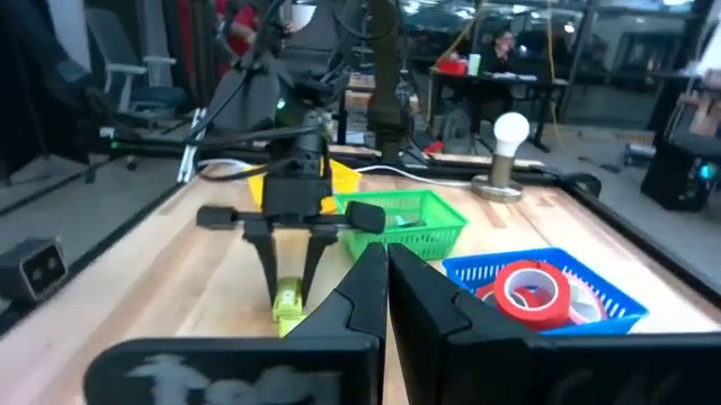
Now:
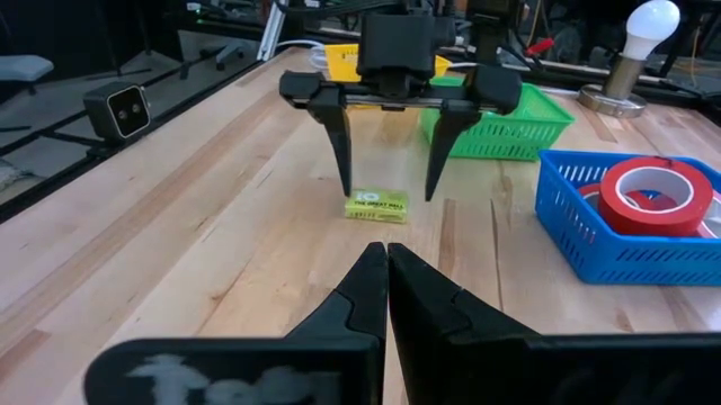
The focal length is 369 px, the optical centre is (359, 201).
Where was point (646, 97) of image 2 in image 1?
[522, 182]
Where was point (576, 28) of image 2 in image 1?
[463, 109]
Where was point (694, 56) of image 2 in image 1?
[556, 124]
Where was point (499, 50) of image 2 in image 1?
[401, 153]
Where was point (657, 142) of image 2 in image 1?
[537, 223]
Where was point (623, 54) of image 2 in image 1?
[497, 152]
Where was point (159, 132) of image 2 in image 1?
[78, 281]
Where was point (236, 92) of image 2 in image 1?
[159, 222]
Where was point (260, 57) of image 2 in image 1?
[181, 178]
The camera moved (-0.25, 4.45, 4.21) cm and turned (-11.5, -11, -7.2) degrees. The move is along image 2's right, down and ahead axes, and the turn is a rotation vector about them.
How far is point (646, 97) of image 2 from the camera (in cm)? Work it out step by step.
In image 1: (522, 182)
Lens distortion: small
Without the rotation = (522, 182) rotated by (11.5, 11, 7.2) degrees = (628, 128)
Parallax in y = 128 - 97 = 31 px
Pixels from centre = 128 - 201 = -73 px
Depth = (focal length · move down - pixels from centre · move ahead) / parallax = (369 · 4.45 - (-73) · 4.21) / 31 = (1642.05 - (-307.33)) / 31 = 1949.38 / 31 = 62.9 cm
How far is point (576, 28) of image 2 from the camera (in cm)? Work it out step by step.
In image 1: (463, 109)
Lens distortion: small
Without the rotation = (463, 109) rotated by (11.5, 11, 7.2) degrees = (575, 35)
Parallax in y = 35 - 28 = 7 px, too small to triangulate
Depth by eye ≈ 354.5 cm
